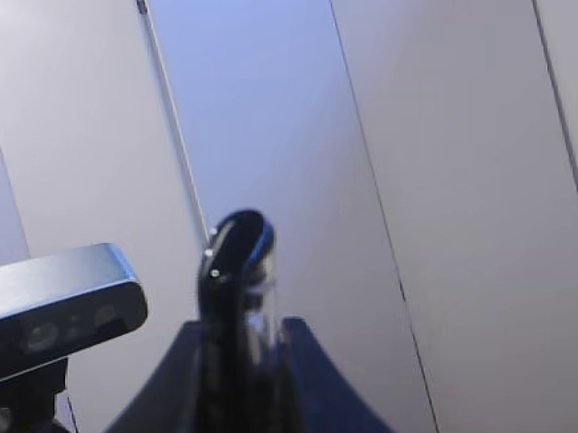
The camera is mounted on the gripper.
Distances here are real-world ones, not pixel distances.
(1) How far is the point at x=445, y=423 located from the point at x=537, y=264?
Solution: 0.43m
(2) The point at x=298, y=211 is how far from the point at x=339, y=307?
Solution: 0.24m
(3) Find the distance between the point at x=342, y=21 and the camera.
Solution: 1.55m
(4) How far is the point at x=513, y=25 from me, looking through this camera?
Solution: 1.48m
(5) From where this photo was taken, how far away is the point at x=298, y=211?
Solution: 1.50m
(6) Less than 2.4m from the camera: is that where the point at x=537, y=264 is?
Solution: yes
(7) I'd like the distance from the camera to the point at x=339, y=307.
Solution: 1.53m
